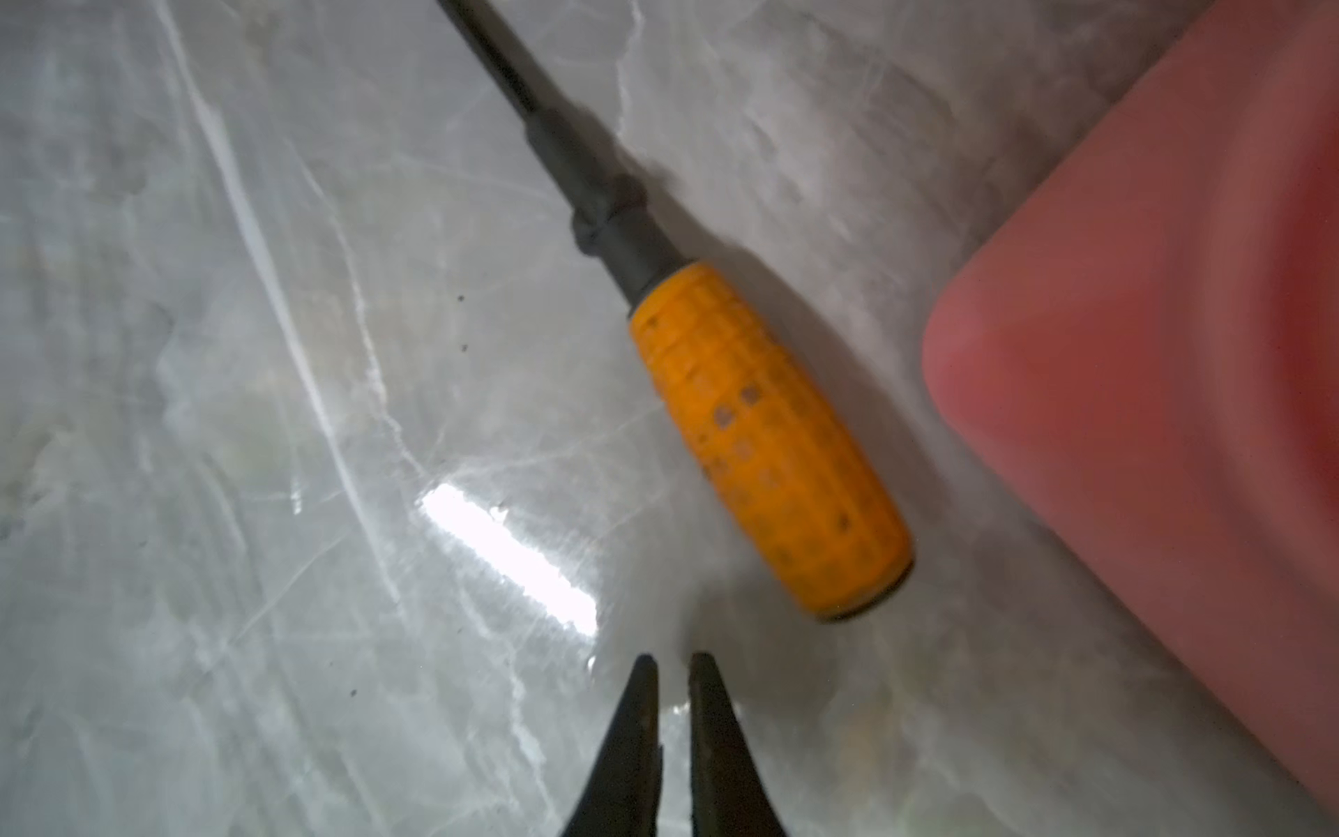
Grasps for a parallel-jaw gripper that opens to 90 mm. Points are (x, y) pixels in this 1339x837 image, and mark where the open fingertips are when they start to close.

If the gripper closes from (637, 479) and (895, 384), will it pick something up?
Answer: Yes

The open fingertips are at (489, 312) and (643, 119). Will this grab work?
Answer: No

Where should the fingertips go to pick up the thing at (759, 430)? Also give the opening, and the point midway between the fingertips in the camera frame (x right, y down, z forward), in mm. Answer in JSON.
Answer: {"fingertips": [[638, 460], [830, 320]], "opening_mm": 48, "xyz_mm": [13, -5, 98]}

